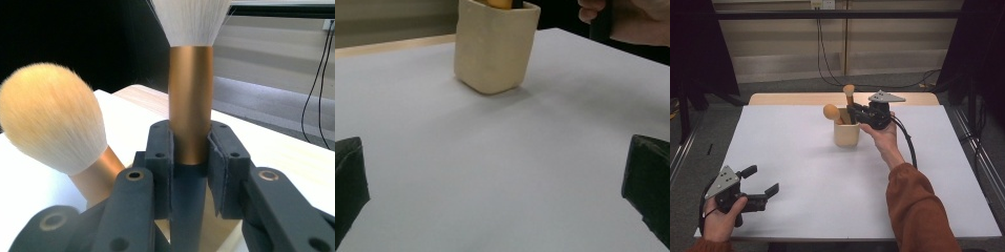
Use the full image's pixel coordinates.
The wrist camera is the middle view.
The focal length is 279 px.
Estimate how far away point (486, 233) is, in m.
0.196
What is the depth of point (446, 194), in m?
0.223
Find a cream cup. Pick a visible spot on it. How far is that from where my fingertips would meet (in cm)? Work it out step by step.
Where the fingertips would meet: pixel (490, 147), depth ≈ 11.4 cm
Cream cup: pixel (492, 42), depth ≈ 31.9 cm
Ahead = object depth − fingertip depth = 31.9 − 11.4 = 20.5 cm
Right of the fingertips ≈ 2.0 cm
Down from the fingertips ≈ -10.7 cm
Total distance = √(ahead² + right² + down²) = √(20.5² + 2.0² + (-10.7)²) = 23.2 cm
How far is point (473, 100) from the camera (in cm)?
35.2
